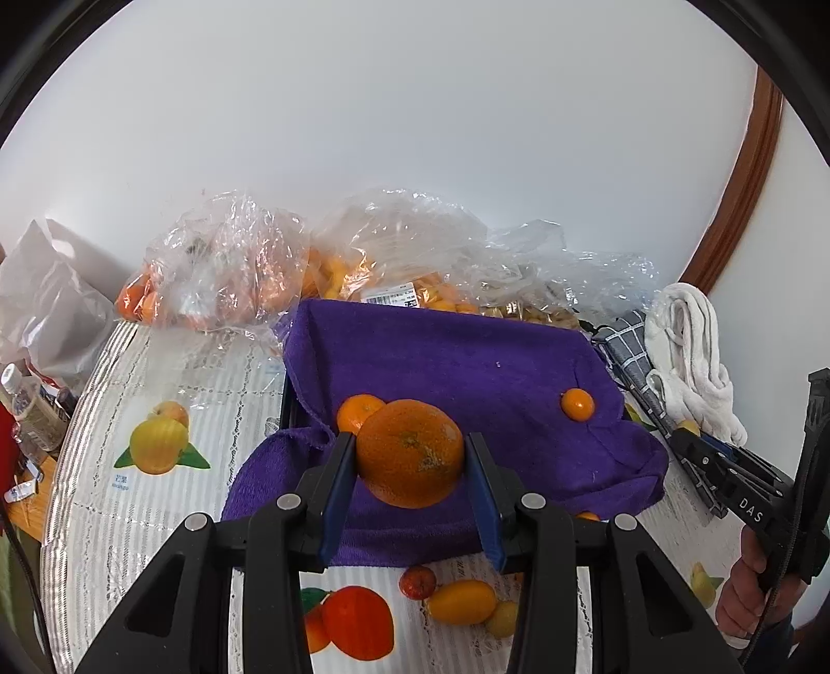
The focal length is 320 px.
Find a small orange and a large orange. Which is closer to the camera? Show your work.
Small orange: pixel (361, 406), depth ≈ 21.9 cm
Large orange: pixel (410, 448), depth ≈ 10.3 cm
Comparison: 10.3 < 21.9
Closer to the camera: large orange
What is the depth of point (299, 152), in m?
0.28
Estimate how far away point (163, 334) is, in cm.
25.1
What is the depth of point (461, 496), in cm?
21.7
